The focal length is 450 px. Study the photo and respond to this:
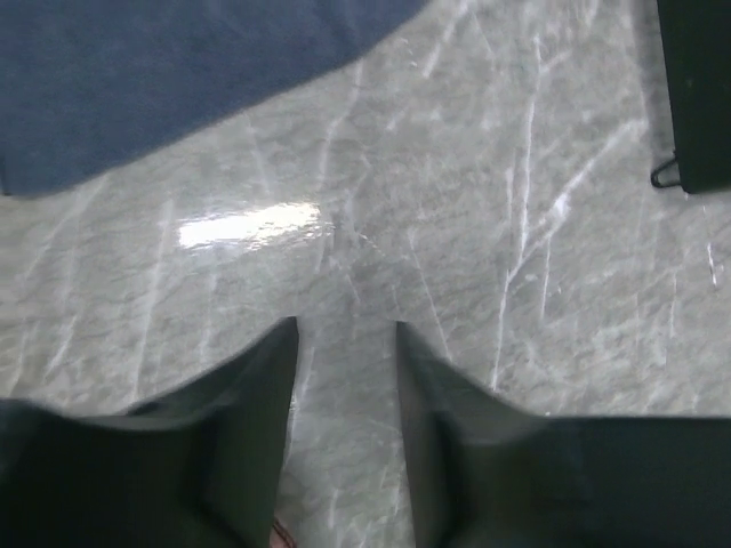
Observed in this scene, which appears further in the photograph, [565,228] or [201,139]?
[565,228]

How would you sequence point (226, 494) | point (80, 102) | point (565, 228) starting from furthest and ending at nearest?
1. point (565, 228)
2. point (80, 102)
3. point (226, 494)

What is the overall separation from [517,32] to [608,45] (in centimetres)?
6.8

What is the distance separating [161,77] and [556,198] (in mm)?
273

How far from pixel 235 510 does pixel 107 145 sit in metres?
0.266

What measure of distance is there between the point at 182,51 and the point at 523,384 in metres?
0.315

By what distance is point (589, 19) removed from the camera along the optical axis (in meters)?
0.314

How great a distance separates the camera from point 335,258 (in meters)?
0.296

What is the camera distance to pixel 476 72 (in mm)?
304

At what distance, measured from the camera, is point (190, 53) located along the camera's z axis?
274 mm

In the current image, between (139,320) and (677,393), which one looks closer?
(139,320)

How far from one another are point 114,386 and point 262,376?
0.767ft

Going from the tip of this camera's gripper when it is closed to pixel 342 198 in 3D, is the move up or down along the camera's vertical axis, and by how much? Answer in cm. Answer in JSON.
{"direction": "up", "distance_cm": 7.0}

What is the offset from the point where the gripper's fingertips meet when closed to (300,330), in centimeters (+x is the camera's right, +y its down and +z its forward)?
(-3.5, 1.8, 14.5)

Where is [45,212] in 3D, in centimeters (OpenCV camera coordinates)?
(-19.6, -3.9, 27.2)

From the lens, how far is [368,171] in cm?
29.7

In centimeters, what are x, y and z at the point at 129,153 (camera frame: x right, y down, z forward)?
(-14.5, -7.7, 27.5)

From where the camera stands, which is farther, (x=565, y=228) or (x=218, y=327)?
(x=565, y=228)

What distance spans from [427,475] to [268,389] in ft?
0.156

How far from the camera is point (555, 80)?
31.2 centimetres

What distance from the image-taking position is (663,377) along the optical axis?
33.1cm

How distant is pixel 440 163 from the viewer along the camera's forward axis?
11.93 inches

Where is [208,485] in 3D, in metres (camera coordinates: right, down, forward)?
(-0.023, 0.031, 0.065)

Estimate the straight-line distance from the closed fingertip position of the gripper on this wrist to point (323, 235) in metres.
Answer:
0.153

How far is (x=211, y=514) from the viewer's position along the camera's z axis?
0.227 ft

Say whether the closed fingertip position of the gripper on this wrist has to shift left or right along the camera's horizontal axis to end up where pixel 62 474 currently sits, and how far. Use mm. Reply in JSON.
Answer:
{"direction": "left", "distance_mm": 21}

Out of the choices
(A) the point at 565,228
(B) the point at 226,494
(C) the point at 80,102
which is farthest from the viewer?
(A) the point at 565,228
